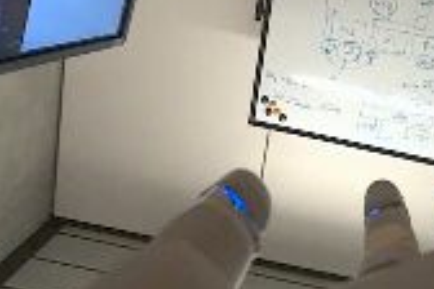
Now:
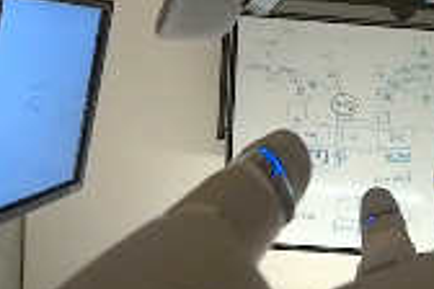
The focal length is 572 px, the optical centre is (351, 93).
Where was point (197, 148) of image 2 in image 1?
[234, 26]
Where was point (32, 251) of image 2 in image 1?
[69, 102]
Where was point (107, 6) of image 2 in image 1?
out of view
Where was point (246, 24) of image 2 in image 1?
out of view
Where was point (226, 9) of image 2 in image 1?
out of view
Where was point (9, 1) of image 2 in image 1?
out of view
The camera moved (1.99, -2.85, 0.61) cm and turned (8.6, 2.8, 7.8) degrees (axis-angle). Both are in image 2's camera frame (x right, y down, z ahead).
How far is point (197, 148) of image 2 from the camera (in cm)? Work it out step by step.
Match in image 1: (234, 26)
Lens distortion: small, but non-square pixels can throw off triangulation
Depth: about 226.4 cm
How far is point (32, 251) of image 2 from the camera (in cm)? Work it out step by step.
Match in image 1: (69, 102)
Lens distortion: small, but non-square pixels can throw off triangulation
Depth: about 230.7 cm
